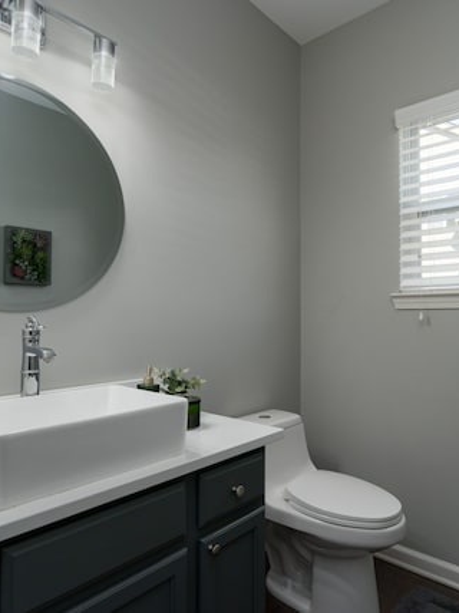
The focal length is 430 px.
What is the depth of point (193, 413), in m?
1.379
